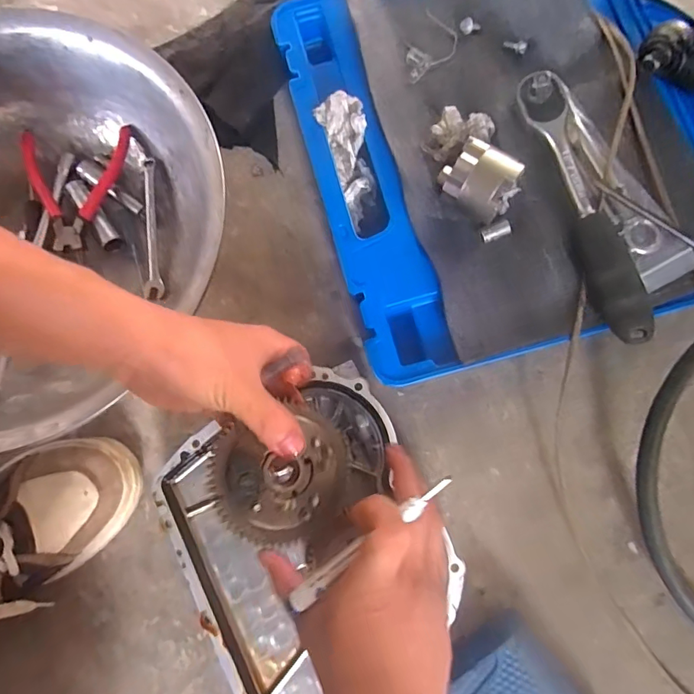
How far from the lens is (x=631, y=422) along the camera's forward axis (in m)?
0.414

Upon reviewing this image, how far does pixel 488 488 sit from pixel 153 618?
0.314 m

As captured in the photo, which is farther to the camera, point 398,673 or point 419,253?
point 419,253

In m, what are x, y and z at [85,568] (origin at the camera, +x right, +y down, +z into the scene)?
(-0.233, 0.198, 0.411)

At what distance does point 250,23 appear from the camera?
496 millimetres

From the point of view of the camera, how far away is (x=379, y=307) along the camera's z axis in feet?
1.307

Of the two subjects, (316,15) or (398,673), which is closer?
(398,673)

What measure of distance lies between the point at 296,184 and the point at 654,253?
33.5cm

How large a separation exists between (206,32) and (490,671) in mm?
673

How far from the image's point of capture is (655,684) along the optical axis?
1.229 feet

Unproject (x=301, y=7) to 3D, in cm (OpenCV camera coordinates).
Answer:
(-4.5, -33.8, 45.9)

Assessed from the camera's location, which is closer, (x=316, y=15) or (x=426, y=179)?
(x=426, y=179)

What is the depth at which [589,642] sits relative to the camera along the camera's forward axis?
382 mm

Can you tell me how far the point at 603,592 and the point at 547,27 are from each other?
51.6cm

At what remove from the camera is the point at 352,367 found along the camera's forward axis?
398mm

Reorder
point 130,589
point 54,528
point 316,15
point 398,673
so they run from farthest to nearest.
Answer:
point 316,15 → point 130,589 → point 54,528 → point 398,673

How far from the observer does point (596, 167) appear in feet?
1.303

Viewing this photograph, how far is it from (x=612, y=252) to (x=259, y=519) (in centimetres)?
33.3

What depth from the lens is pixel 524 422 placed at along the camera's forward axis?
41.7cm

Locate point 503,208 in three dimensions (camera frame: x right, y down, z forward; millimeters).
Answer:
(141, -125, 415)

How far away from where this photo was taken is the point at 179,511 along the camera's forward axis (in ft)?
1.244

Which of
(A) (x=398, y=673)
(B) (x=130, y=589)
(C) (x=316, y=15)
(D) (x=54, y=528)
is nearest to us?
(A) (x=398, y=673)

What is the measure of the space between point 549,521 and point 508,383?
0.122 m
